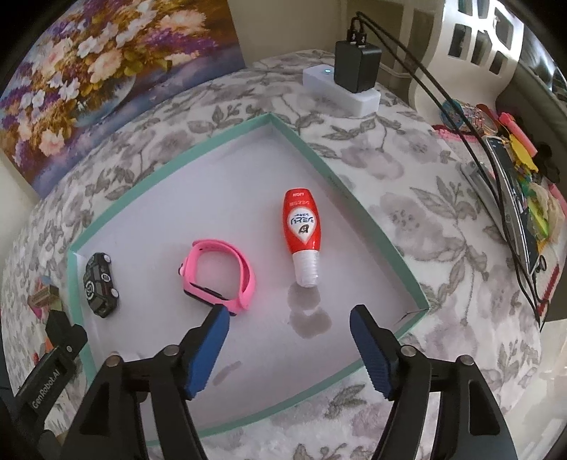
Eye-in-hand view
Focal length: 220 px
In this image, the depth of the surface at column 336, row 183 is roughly 6.5 inches.
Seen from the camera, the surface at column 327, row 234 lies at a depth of 6.9 inches.
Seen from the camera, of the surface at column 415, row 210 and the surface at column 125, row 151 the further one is the surface at column 125, row 151.
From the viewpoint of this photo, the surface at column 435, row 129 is 9.0 inches away.
